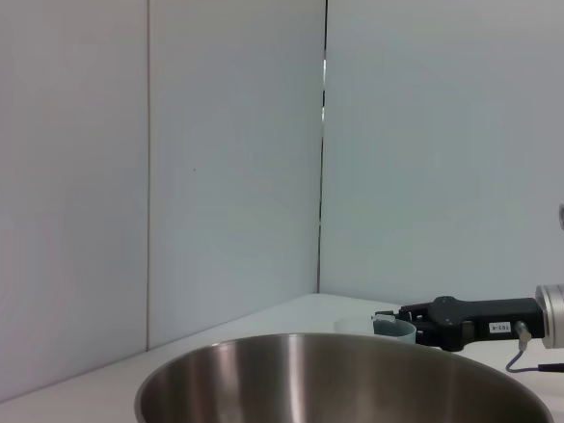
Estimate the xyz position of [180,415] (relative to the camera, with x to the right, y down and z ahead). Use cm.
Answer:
(-6.1, 12.3, 35.4)

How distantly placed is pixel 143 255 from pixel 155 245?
0.021 meters

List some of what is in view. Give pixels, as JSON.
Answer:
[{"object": "clear grain cup", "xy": [390, 328]}]

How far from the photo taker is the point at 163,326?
0.683m

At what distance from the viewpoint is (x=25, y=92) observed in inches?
20.31

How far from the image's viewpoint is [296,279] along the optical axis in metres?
0.938

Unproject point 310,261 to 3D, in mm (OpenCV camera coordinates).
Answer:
(48, 84, 975)

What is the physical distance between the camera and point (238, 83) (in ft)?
2.543

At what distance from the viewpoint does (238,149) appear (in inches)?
30.90

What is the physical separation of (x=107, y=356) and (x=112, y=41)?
322mm

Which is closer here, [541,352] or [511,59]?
[541,352]

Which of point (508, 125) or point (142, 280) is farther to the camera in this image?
point (508, 125)

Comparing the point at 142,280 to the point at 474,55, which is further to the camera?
the point at 474,55

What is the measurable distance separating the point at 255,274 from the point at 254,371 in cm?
43.3

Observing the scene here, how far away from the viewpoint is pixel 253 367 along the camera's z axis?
40.6cm

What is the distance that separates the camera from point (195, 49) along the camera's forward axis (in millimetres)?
699

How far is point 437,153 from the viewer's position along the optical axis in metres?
0.886

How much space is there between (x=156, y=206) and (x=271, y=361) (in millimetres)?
303
